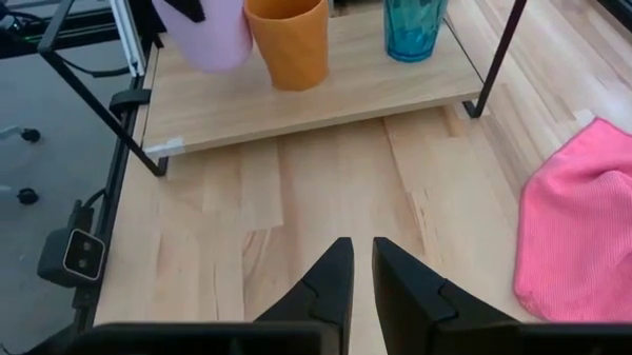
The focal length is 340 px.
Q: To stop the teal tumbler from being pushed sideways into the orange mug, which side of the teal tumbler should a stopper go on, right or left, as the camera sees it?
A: left
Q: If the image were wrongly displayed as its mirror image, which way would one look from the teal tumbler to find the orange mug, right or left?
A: right
